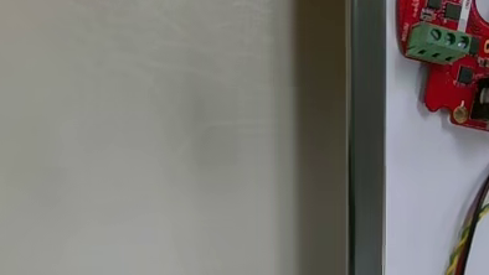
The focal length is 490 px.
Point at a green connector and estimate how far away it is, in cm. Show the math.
Location: (431, 43)
Opposite edges: (410, 37), (469, 54)
Apparent span = √((469 - 410)² + (54 - 37)²) = 61 px
Actual span ≈ 2.2 cm
Depth = focal length × actual span / apparent span = 490 × 2.2 / 61 = 17.7 cm
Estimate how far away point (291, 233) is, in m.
0.163
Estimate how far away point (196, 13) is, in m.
0.141
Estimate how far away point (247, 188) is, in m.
0.155
